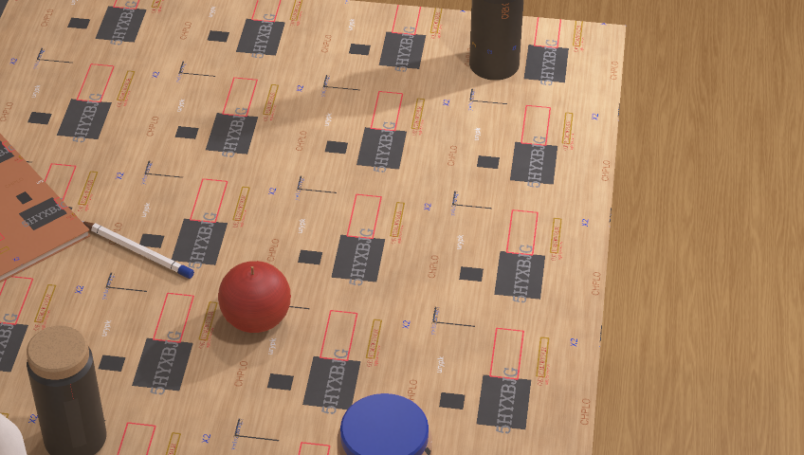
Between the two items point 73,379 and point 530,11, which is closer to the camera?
point 73,379

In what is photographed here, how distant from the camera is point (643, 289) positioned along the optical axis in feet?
9.63

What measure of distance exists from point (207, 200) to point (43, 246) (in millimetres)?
187

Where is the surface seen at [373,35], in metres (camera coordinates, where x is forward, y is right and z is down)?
(2.186, -0.035, -0.233)

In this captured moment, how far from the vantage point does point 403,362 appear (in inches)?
71.92

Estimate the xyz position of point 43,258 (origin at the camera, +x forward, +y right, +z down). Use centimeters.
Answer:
(192.4, -38.4, 3.3)

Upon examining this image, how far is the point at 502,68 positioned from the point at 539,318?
14.82 inches

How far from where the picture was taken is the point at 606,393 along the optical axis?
278.5 cm

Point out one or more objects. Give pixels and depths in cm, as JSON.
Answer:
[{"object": "jar", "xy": [65, 391], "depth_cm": 165.6}]

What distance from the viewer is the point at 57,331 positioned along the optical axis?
1668mm

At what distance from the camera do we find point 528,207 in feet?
6.50

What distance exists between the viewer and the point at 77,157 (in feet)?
6.67

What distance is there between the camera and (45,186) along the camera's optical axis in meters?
1.99

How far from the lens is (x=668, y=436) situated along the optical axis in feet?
8.95

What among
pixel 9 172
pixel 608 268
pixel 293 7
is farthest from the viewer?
pixel 608 268

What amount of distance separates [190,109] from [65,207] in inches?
8.23

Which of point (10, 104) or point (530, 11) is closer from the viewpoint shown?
point (10, 104)

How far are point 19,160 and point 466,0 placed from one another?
5.202 feet
